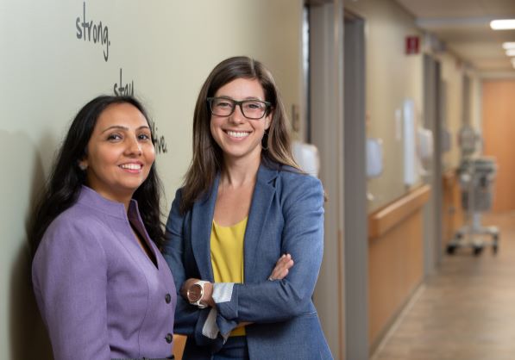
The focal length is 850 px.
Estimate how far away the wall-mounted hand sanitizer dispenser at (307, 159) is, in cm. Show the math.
Edge pixels: (293, 142), (317, 177)
Physical size ≈ 20.0 cm
Size in the image = sqrt((317 - 293)^2 + (177 - 142)^2) = 42 px
Depth = focal length * physical size / size in the image = 850 * 20.0 / 42 = 404.8 cm
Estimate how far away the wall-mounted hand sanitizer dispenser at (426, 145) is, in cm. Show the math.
Edge pixels: (424, 128), (424, 158)
Physical size ≈ 30.6 cm
Size in the image = 158 - 128 = 30 px
Depth = focal length * physical size / size in the image = 850 * 30.6 / 30 = 867.0 cm
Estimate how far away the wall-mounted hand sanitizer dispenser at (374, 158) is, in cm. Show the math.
Edge pixels: (374, 138), (374, 177)
Physical size ≈ 27.0 cm
Size in the image = 177 - 138 = 39 px
Depth = focal length * physical size / size in the image = 850 * 27.0 / 39 = 588.5 cm
